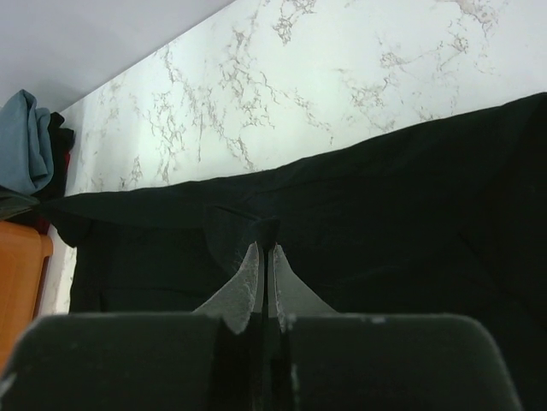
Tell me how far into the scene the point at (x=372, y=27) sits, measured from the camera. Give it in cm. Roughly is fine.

About 38cm

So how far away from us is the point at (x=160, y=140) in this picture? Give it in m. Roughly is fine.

About 0.55m

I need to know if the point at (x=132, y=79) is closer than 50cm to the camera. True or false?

False

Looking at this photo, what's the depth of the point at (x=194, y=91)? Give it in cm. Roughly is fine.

About 53cm

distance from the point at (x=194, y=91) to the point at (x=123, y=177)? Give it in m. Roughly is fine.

About 0.20m

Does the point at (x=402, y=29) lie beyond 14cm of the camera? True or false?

True

